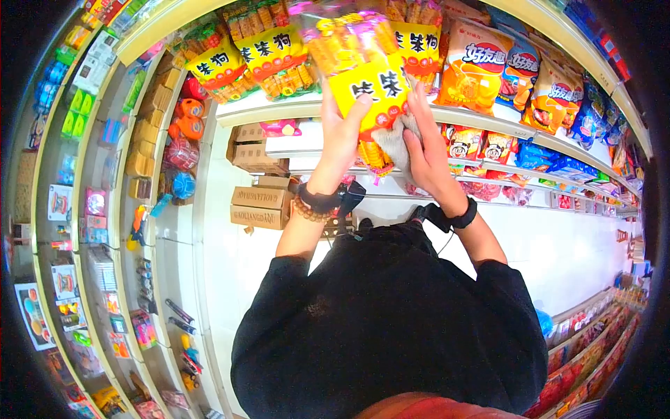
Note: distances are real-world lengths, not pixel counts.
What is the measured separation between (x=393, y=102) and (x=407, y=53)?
15.0 cm

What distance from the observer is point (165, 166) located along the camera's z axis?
1407mm

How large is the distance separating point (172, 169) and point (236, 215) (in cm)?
83.2

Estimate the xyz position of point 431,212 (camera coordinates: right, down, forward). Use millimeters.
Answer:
(194, 0, 379)

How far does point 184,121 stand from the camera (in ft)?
4.36

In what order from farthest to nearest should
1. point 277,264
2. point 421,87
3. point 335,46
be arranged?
point 277,264 > point 421,87 > point 335,46

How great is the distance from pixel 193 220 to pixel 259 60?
5.610ft

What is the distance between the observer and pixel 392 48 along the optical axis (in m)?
0.21

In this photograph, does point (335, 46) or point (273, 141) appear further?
point (273, 141)

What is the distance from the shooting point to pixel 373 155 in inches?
12.40

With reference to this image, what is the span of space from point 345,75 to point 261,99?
1.026ft

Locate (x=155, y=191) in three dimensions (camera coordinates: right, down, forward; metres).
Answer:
(-1.308, -0.157, 1.204)

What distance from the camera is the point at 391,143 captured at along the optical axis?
269 mm

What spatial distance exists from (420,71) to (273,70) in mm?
291

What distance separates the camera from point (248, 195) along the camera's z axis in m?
1.32

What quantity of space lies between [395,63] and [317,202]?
0.810 ft

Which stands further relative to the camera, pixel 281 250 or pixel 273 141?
pixel 273 141

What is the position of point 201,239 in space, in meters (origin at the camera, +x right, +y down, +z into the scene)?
(-1.191, 0.248, 1.720)

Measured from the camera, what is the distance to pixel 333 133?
283mm

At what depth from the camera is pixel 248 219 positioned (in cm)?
134.3

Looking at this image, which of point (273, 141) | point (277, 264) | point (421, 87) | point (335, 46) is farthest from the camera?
point (273, 141)

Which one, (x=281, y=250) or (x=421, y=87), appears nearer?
(x=421, y=87)

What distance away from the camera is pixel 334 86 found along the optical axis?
240 mm
